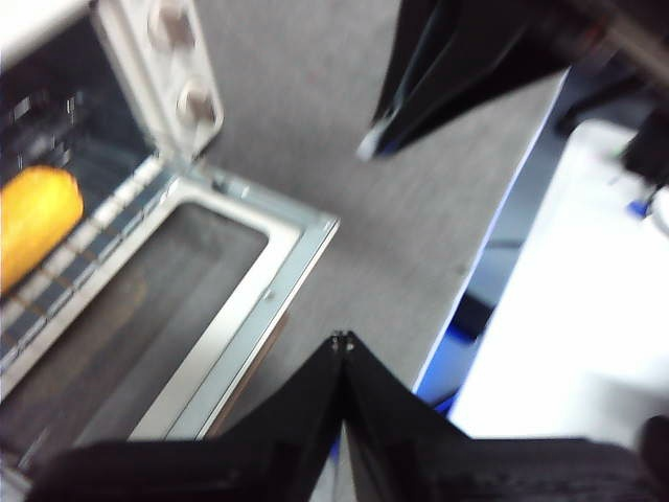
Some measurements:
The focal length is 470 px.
**From the camera, how far is the surface at 223,319 in centimeters? Digits only.**
34.6

**how far away is the surface at 108,128 from the camera in this shot
Give it in centimeters. Digits only.**
35.8

**camera to the surface at 184,75 distance pls
Give it in centimeters. Digits only.**
37.5

**Estimate depth: the surface at 616,383. Give it in centimeters. Digits only.**
36.6

**Can you tell how far the surface at 180,18 is from the camera in centimeters? Digits only.**
33.0

**For this image, determine the depth of the surface at 629,321. Give it in centimeters. Digits only.**
39.1

